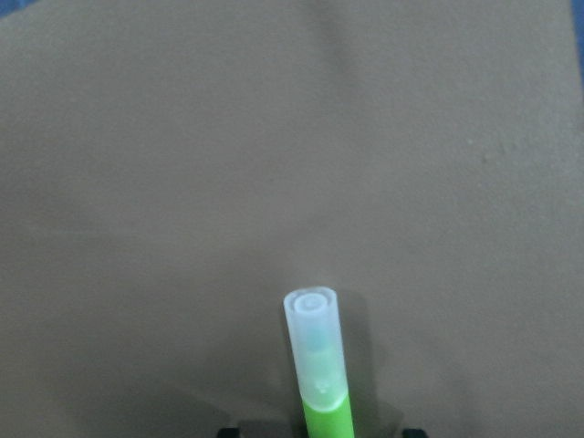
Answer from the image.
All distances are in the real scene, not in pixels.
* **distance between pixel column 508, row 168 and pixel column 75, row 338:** 14.3 centimetres
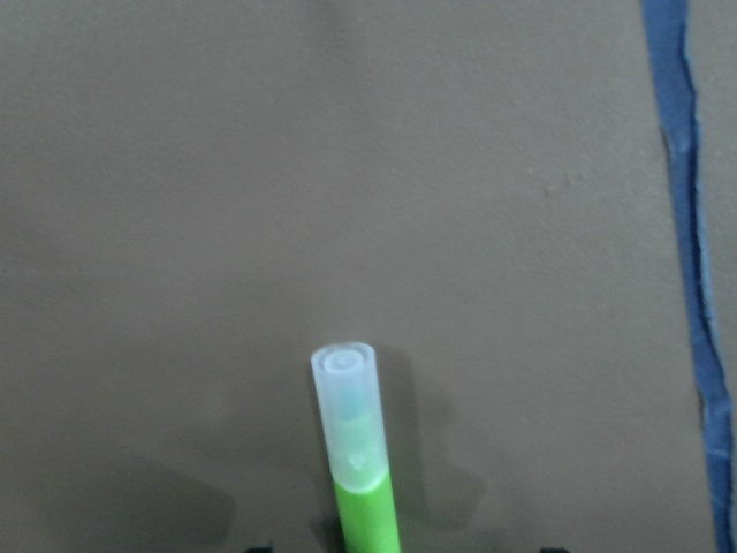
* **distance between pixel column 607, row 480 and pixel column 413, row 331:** 8.1 centimetres
